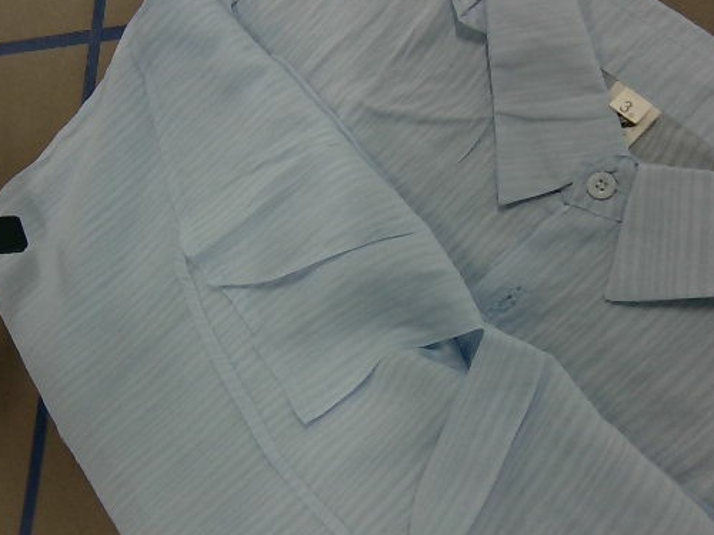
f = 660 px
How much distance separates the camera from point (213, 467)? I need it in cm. Approximately 35.3 cm.
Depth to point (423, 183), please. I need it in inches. Approximately 13.4 in.
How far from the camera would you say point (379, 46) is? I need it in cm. Approximately 35.7 cm.
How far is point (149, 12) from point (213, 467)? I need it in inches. Approximately 10.9 in.
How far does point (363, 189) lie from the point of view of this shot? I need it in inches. Approximately 13.7 in.
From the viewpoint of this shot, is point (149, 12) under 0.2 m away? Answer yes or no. No.
